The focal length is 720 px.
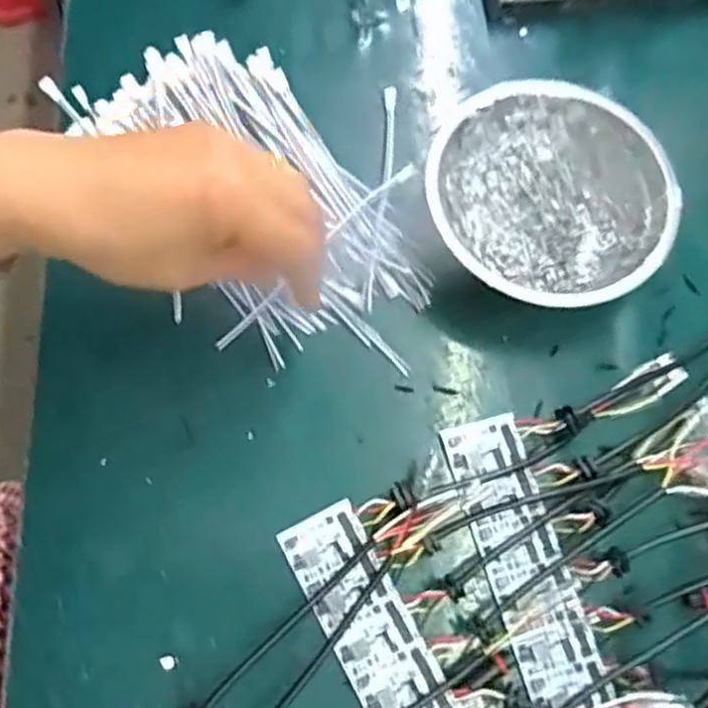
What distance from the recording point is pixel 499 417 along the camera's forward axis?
38.0cm

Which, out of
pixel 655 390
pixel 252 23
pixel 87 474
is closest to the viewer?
pixel 87 474

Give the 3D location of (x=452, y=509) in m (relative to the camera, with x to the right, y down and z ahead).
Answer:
(0.047, 0.076, 0.347)

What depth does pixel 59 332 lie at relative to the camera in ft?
1.218

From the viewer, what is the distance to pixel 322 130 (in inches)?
17.60

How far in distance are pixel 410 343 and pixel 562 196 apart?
0.123 m

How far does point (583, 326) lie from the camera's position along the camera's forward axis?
407 mm

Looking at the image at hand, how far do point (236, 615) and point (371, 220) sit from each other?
0.717ft

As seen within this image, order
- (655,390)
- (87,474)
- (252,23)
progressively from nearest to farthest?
1. (87,474)
2. (655,390)
3. (252,23)

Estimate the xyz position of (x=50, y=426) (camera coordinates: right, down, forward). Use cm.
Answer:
(-15.7, 3.8, 35.9)

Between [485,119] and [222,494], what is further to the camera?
[485,119]

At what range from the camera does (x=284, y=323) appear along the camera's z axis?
38.5cm

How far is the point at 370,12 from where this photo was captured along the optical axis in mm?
456

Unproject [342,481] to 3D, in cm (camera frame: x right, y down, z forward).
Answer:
(-0.7, 6.5, 36.3)

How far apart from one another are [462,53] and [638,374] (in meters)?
0.225

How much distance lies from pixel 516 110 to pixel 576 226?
2.82 inches

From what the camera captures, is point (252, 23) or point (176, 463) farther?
point (252, 23)

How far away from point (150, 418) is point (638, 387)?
10.16 inches

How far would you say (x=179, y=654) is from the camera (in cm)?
33.1

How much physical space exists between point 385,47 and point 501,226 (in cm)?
13.7

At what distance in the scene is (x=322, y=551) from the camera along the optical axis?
35.2 centimetres

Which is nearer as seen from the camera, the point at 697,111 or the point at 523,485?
the point at 523,485

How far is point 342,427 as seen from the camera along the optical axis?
37.4 cm
